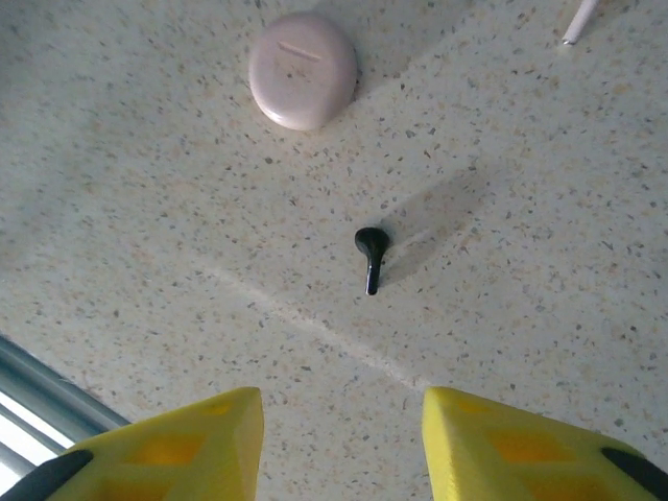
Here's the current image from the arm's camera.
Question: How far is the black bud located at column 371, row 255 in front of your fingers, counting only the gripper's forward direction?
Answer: About 4.1 inches, forward only.

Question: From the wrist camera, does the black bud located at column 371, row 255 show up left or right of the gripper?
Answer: Right, that's it.

